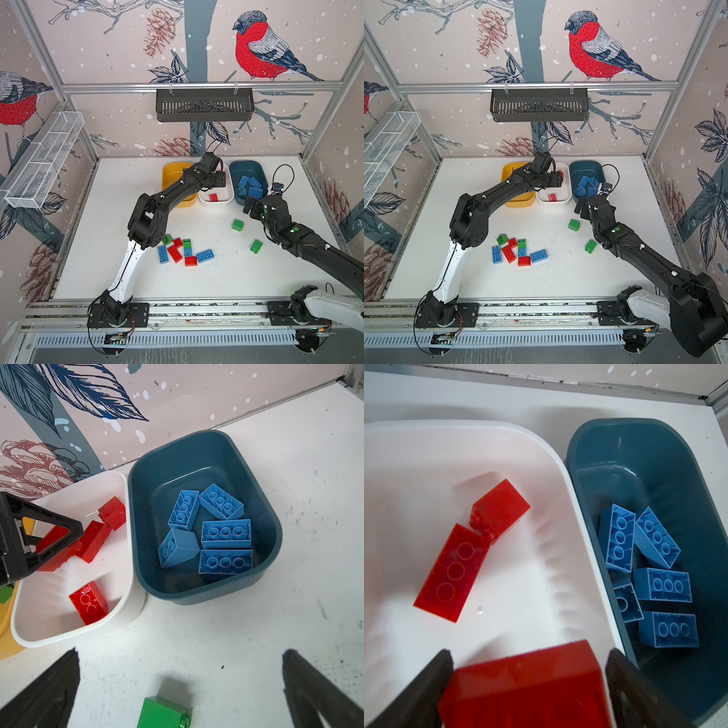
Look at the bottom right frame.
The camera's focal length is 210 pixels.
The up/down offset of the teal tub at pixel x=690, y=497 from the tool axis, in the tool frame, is 2.6 cm up.
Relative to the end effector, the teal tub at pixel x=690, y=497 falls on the right.
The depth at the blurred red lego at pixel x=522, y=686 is 7.3 cm.
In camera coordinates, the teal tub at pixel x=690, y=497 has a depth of 22.9 cm.
